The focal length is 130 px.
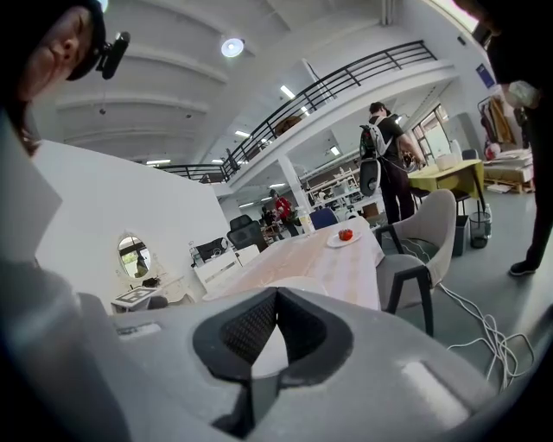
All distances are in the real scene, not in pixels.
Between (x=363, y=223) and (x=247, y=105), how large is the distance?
522.4 centimetres

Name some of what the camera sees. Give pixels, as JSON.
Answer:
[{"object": "plate", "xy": [279, 350]}]

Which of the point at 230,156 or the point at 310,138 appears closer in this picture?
the point at 310,138

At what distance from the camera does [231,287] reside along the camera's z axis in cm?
51.5

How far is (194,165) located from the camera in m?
3.705

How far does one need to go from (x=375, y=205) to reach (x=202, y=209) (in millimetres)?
3826

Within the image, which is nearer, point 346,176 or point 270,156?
point 346,176

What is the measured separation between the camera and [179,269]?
59.89 inches

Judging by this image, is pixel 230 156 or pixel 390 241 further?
pixel 230 156

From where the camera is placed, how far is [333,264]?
0.374 meters

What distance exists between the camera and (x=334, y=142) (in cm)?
367.5

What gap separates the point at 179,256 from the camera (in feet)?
5.225

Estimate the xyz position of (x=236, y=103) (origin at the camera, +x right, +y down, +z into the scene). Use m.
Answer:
(-1.402, -3.988, 3.431)

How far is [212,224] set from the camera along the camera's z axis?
2.204m

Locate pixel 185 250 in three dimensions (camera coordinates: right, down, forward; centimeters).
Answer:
(-138.0, 45.4, 169.0)

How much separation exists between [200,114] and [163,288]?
210.10 inches

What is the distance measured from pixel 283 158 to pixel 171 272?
132.12 inches

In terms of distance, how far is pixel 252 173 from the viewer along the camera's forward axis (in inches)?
150.82
